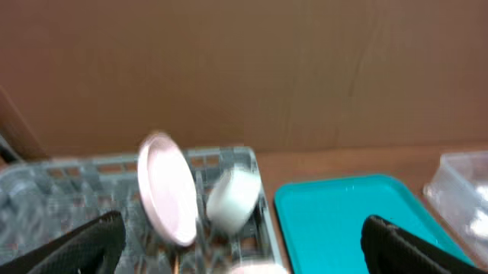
How much more forward travel do the fingers need to be level with the small white cup at 234,194? Give it in metres. Return JSON. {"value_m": 0.240}
Must the jaws be moved left so they line up with the small white cup at 234,194? Return JSON. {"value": true}
